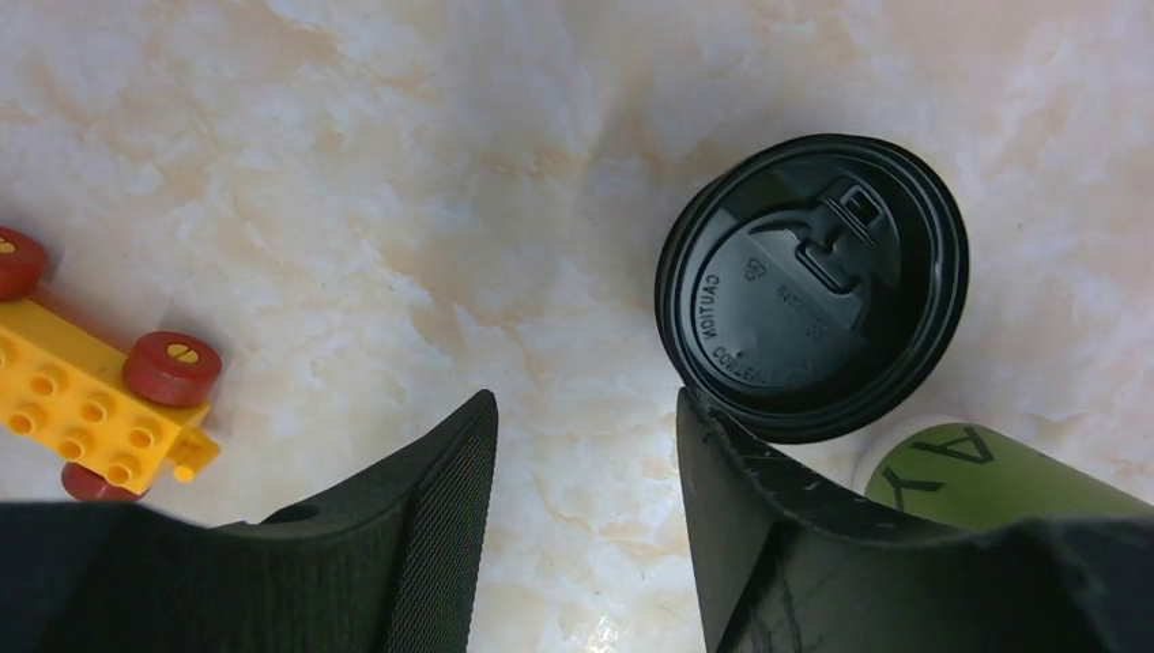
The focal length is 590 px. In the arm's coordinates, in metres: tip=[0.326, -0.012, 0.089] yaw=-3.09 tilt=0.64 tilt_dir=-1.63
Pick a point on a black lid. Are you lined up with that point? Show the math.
Black lid: at (815, 268)
Where the gripper would land if lowered straight down: (570, 332)
Error right in the picture ≈ 0.072 m
Error up in the picture ≈ 0.029 m
Picture right, in the arm's axes = (cos(yaw), sin(yaw)) = (cos(-3.09), sin(-3.09)) = (-0.999, -0.052)
Picture up, in the arm's axes = (-sin(yaw), cos(yaw)) = (0.052, -0.999)
Move = error right × picture right + error up × picture up = 0.072 × (-0.999, -0.052) + 0.029 × (0.052, -0.999) = (-0.070, -0.033) m
Target = tip + move = (0.326, -0.012) + (-0.070, -0.033) = (0.256, -0.045) m
Length of the move = √((-0.070)² + (-0.033)²) = 0.077 m
Lined up (within 0.02 m)? 0.077 ≥ 0.02, so no
